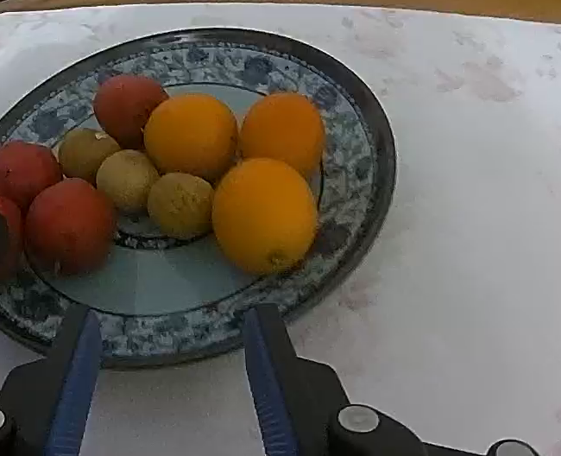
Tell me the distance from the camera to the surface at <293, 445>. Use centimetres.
8.1 centimetres
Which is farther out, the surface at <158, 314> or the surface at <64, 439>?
the surface at <158, 314>
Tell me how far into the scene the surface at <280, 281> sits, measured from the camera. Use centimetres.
17.0 centimetres
